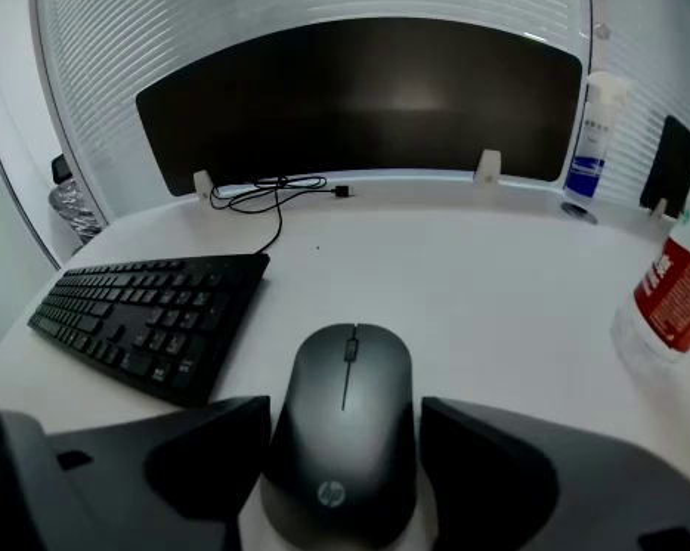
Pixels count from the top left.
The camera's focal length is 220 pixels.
Give me the direct distance from the point at (370, 101) to the dark grey mouse seen at (346, 371). (in millimeters) Reply in plain English.
roughly 365 mm

Give me the direct distance from the point at (291, 340) to the black keyboard seen at (154, 310). (in millimeters) Reply in plain English.
roughly 116 mm

Give me the direct distance from the point at (359, 454) to the point at (398, 275). (in millimeters) Reply in plain English.
roughly 134 mm

